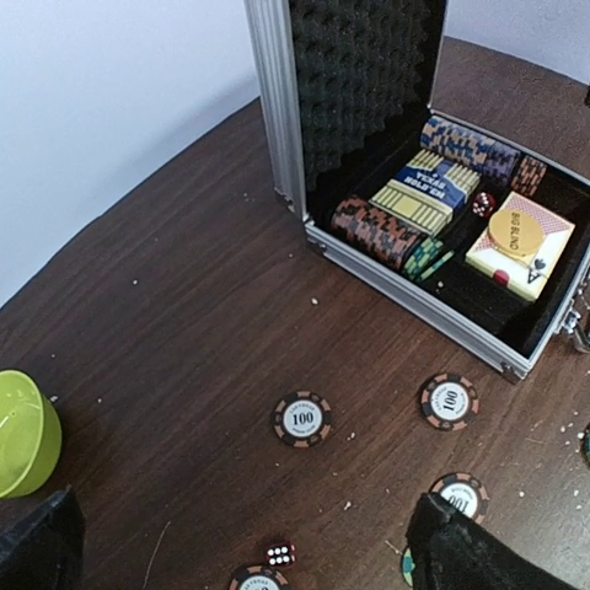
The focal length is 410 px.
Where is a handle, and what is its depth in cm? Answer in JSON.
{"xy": [584, 338], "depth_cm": 22.5}
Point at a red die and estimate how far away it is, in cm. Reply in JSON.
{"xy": [282, 556], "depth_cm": 22.4}
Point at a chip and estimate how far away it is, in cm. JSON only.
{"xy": [302, 412], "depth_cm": 27.9}
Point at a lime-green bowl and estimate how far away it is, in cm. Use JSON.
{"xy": [7, 430], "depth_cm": 33.2}
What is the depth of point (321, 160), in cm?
32.2
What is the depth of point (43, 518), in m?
0.08
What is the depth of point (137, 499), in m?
0.28
